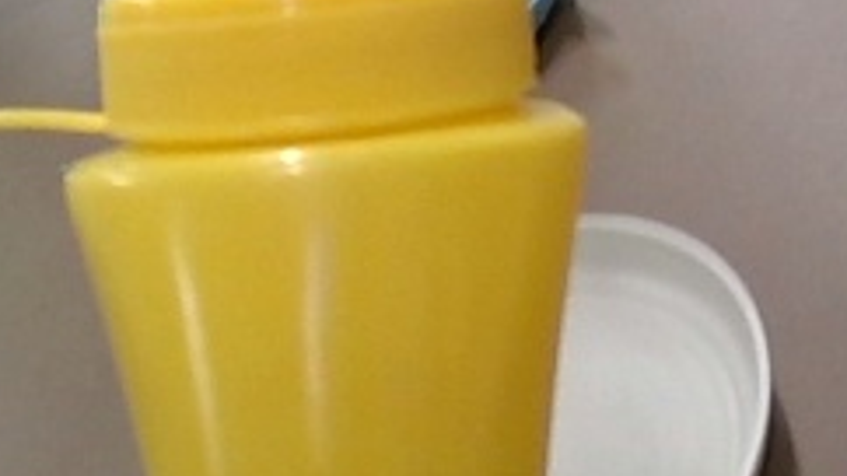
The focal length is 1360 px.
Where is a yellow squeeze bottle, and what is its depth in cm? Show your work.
Pixel: (330, 215)
Opposite edges: (91, 269), (558, 311)
Span in pixels = sqrt((558 - 91)^2 + (311 - 269)^2) = 469 px
Physical span: about 3.5 cm
Distance = focal length * physical span / span in pixels = 1360 * 3.5 / 469 = 10.1 cm
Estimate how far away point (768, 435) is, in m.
0.391
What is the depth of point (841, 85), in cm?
50.8
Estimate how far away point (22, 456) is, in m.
0.554
